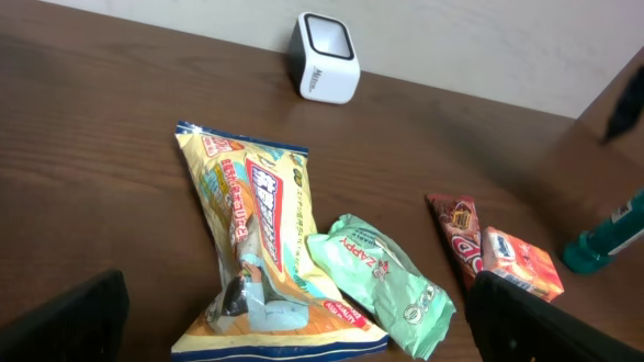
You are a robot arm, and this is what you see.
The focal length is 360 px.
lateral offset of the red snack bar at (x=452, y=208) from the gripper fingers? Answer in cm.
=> From here, 17.1 centimetres right.
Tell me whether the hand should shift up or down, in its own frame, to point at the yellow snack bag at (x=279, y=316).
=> It's down.
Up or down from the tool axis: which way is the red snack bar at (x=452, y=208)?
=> Move the gripper down.
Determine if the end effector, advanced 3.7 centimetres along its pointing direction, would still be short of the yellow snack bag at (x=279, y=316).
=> yes
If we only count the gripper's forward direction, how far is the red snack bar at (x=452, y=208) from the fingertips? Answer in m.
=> Estimated 0.257 metres.
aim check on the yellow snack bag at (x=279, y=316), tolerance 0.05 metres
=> no
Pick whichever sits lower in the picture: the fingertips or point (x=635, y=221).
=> In the picture, the fingertips appear lower than point (x=635, y=221).
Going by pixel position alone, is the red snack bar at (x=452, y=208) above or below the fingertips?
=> The red snack bar at (x=452, y=208) appears above the fingertips in the picture.
